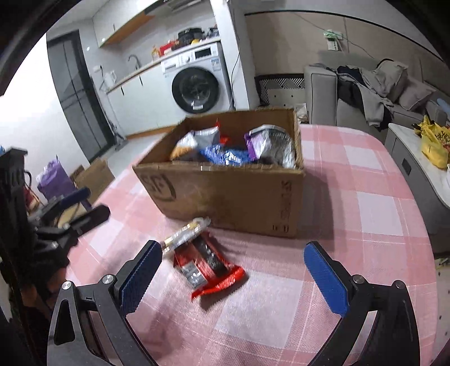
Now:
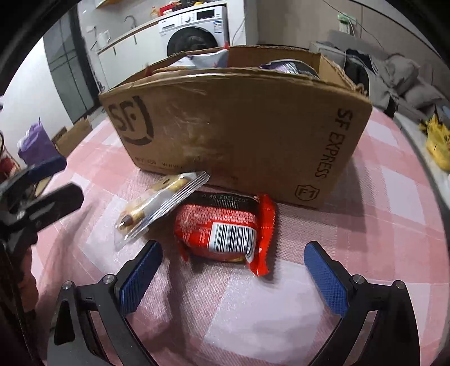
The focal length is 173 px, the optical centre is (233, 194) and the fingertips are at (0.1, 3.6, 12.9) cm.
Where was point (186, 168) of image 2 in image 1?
[198, 215]
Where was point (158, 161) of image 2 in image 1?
[180, 211]
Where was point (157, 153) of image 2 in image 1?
[179, 206]
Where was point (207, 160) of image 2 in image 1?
[214, 212]
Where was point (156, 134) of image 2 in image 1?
[178, 196]
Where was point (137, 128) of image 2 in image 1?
[164, 192]
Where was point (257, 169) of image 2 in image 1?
[245, 217]
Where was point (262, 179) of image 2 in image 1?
[250, 223]
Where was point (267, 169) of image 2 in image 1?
[251, 217]
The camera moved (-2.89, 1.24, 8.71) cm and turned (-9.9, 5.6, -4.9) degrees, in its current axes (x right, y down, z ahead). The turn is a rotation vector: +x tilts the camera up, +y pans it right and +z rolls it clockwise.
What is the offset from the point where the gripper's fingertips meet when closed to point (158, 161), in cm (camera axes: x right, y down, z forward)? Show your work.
Same point in image 1: (180, 211)
Lens distortion: too large to triangulate
Estimated depth ≈ 18.8 cm
Right of the camera ≈ -8.9 cm
Down from the camera ≈ -3.9 cm
Offset = (right, down, depth) - fingertips = (-8.9, -3.9, 18.8) - (0.1, 3.6, 12.9) = (-9.0, -7.5, 5.9) cm
Between the fingers? no
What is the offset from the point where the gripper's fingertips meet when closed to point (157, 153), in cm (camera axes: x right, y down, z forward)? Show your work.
Same point in image 1: (179, 206)
Lens distortion: too large to triangulate
Estimated depth ≈ 17.5 cm
Right of the camera ≈ -8.5 cm
Down from the camera ≈ -4.6 cm
Offset = (right, down, depth) - fingertips = (-8.5, -4.6, 17.5) - (0.1, 3.6, 12.9) = (-8.6, -8.2, 4.6) cm
Between the fingers? no
